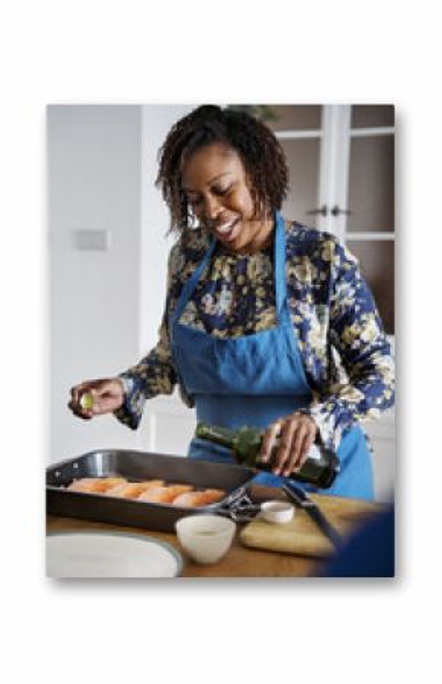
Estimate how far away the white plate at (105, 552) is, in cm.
160.4
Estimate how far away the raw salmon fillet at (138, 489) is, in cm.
160.3
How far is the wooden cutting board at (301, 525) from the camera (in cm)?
150.0
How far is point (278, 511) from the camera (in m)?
1.516
